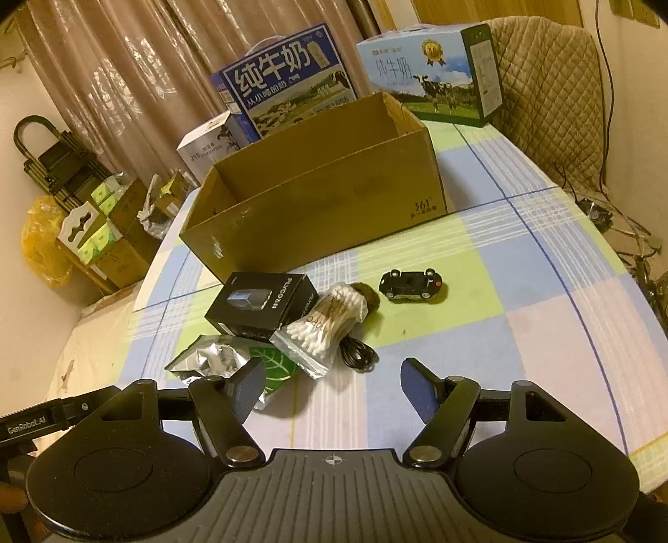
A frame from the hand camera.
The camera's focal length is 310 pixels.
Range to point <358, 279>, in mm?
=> 381 mm.
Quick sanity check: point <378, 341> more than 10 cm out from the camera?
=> Yes.
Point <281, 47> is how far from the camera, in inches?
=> 17 in.
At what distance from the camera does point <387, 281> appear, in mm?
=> 332 mm.
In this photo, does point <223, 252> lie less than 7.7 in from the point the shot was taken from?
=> No.
